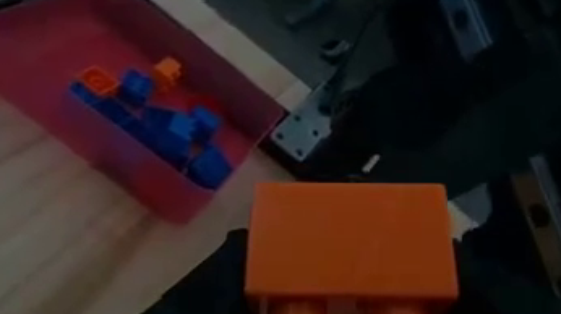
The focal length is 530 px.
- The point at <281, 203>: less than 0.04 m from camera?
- No.
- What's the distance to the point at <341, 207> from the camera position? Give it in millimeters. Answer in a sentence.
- From the viewpoint of this photo, the point at <341, 207> is 87 mm away.
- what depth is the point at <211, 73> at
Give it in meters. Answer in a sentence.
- Looking through the camera, the point at <211, 73> is about 0.606 m away.
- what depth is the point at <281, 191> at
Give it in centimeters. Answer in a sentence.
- The depth of the point at <281, 191> is 8.8 cm.
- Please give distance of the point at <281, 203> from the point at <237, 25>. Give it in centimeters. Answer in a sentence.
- The distance of the point at <281, 203> from the point at <237, 25> is about 252.2 cm.
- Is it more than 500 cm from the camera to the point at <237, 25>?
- No.
